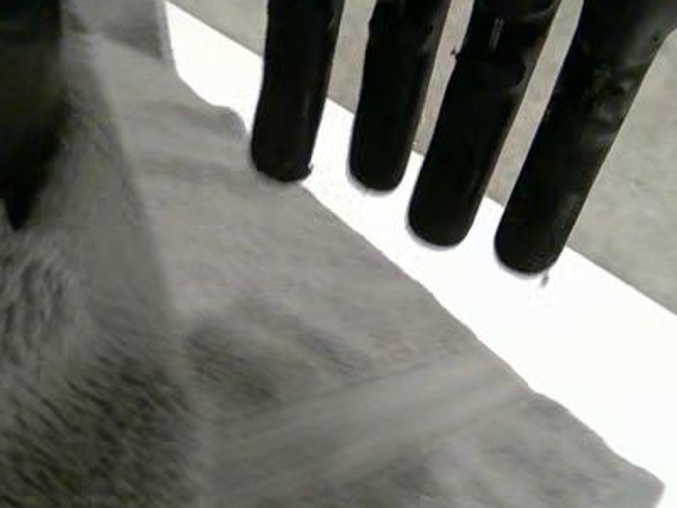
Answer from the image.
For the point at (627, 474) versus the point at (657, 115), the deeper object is the point at (657, 115).
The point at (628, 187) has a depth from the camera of 649 mm.
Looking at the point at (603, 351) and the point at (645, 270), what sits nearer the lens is the point at (603, 351).
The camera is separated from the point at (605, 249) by 667 mm.
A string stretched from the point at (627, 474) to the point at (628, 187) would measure 423 mm.
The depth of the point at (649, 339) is 581 mm.
